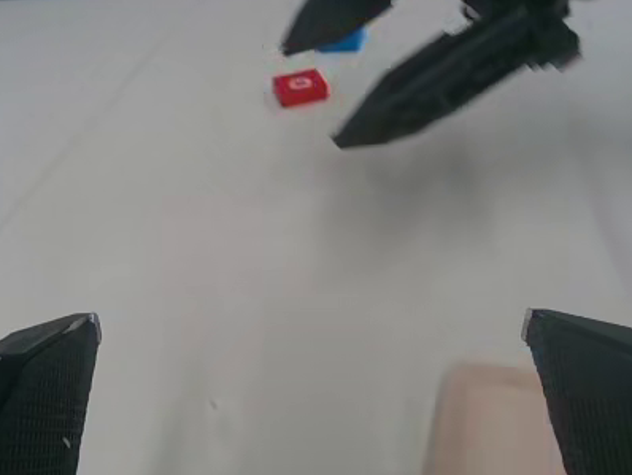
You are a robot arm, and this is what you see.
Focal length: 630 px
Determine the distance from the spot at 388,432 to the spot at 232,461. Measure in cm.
5.6

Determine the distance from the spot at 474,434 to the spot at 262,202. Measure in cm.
17.0

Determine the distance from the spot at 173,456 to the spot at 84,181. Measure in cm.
21.0

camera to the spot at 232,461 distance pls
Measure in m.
0.215

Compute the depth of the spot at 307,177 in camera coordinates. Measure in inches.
13.8

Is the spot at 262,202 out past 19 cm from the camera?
Yes.

